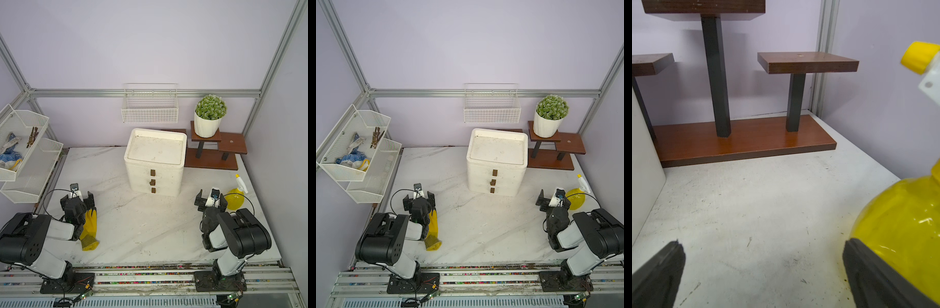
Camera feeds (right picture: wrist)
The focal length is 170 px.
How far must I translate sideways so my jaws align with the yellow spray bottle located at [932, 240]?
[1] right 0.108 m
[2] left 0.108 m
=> 1
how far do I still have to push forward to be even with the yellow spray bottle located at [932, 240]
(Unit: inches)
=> 0.5 in.
